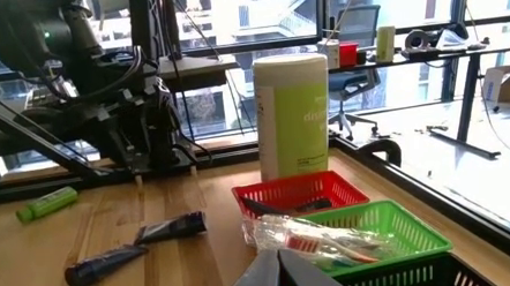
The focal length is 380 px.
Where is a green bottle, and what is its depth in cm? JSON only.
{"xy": [62, 197], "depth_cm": 64.0}
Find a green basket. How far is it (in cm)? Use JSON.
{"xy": [381, 217], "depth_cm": 44.1}
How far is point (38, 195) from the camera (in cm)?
69.8
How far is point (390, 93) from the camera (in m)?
3.708
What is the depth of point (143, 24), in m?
0.666
